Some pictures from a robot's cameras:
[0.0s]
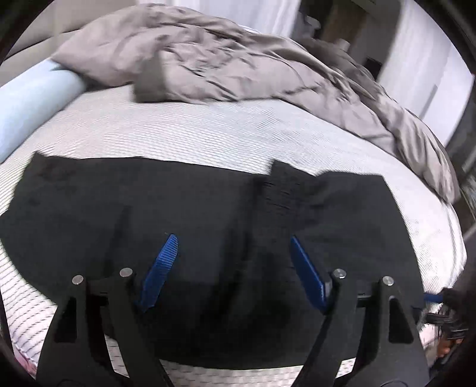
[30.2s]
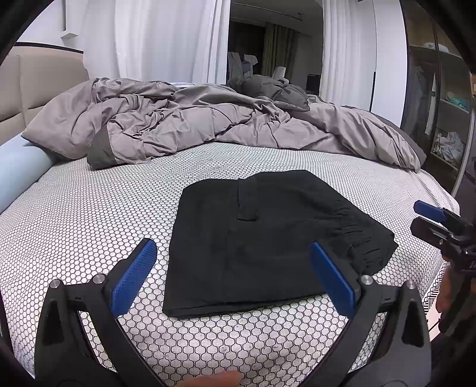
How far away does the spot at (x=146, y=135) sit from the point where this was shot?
That's 59.7 centimeters.
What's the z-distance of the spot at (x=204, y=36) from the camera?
Maybe 123.6 centimeters.
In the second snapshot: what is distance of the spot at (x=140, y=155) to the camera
I'd estimate 54.2 centimeters.
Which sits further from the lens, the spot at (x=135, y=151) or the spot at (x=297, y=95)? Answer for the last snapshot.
It's the spot at (x=297, y=95).
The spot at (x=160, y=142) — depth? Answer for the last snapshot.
The camera is 59.9 centimeters from the spot at (x=160, y=142).
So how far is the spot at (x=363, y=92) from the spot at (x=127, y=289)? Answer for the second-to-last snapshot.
Roughly 93.4 centimeters.
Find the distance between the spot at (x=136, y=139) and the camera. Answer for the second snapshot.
About 55.2 centimeters from the camera.
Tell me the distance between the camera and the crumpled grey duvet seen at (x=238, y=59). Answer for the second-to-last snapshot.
Maybe 50.8 centimeters.
